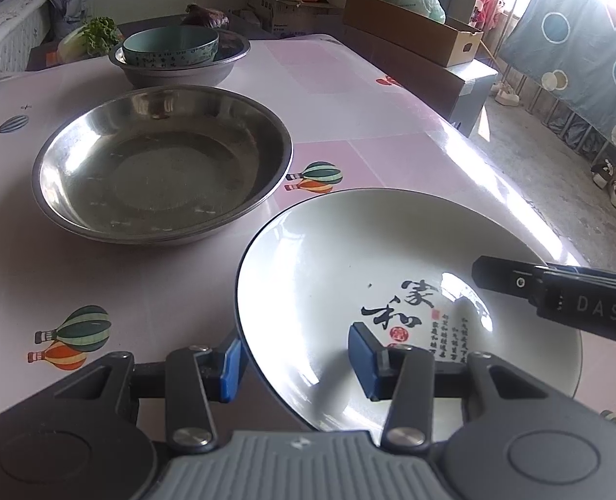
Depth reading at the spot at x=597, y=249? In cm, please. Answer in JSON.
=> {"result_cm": 121.1}
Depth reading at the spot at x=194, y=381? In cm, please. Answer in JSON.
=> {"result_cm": 8.0}
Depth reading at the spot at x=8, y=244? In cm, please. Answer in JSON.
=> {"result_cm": 20.1}
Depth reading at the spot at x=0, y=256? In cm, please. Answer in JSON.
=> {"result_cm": 19.3}
